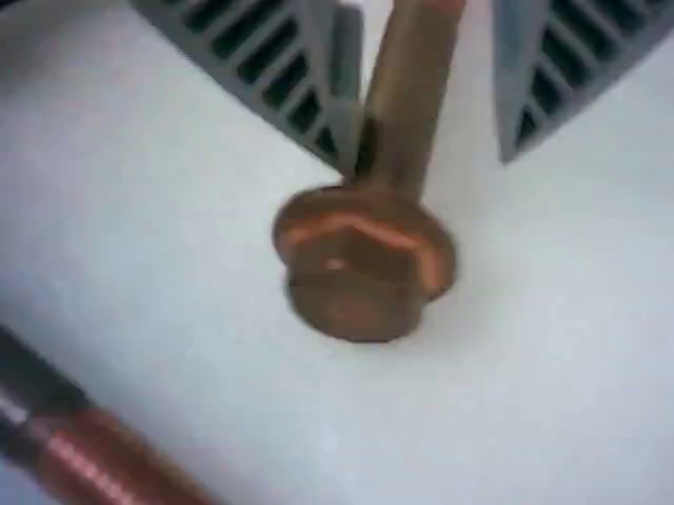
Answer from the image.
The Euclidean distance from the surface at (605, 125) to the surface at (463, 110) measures 4 cm.
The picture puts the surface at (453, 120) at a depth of 13 cm.
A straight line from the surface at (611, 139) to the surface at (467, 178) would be 4 cm long.
